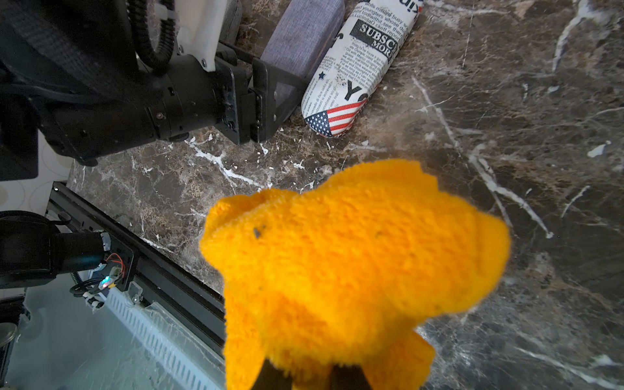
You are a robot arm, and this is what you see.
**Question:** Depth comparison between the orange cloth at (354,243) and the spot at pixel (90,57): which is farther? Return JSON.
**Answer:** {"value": "spot at pixel (90,57)"}

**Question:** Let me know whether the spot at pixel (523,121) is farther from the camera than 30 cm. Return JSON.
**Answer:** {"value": false}

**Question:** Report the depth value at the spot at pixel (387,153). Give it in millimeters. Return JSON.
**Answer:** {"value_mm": 227}

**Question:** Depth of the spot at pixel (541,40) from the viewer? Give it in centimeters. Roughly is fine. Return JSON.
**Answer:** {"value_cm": 19}

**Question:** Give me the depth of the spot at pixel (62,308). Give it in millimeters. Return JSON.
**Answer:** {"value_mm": 468}

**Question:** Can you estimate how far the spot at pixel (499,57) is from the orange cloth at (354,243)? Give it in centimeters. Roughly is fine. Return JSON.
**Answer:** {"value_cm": 24}

